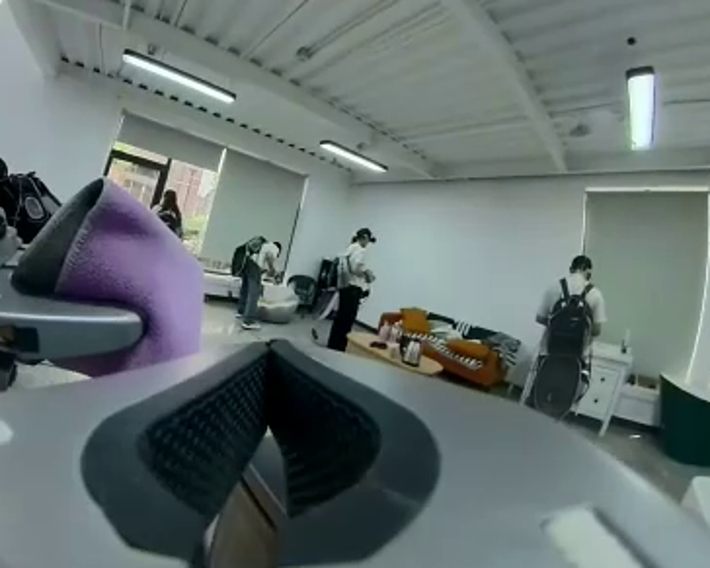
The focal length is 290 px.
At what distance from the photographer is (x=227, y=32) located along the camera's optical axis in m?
1.70

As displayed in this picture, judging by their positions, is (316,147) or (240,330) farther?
(316,147)

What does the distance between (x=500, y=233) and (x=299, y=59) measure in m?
3.42

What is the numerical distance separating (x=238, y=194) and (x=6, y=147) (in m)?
3.64

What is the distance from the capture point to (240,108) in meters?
3.29

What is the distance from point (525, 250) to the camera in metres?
3.87

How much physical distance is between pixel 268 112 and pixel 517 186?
11.786ft

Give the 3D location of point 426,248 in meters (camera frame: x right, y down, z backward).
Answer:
(1.136, -0.527, -4.811)

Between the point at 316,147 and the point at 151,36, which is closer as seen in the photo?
the point at 151,36

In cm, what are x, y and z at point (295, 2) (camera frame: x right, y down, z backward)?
(-29.7, -189.4, -140.4)

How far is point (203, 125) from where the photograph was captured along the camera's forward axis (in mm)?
3565

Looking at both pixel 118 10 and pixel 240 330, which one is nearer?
pixel 118 10

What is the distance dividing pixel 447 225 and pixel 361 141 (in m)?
1.92

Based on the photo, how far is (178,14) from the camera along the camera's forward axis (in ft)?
4.63

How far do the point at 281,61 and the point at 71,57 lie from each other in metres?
2.98

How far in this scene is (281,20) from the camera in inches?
62.16

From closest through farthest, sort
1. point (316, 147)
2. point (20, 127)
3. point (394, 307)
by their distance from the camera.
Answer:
point (20, 127)
point (316, 147)
point (394, 307)

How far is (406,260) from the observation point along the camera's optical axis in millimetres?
5028

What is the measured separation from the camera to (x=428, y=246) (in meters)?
4.79

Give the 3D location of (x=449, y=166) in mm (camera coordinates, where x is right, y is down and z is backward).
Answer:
(1520, -1706, -4364)

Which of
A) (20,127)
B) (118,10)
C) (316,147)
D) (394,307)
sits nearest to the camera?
(118,10)

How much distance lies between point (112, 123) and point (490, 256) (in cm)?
564.9

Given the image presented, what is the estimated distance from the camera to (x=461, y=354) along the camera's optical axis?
3748 millimetres
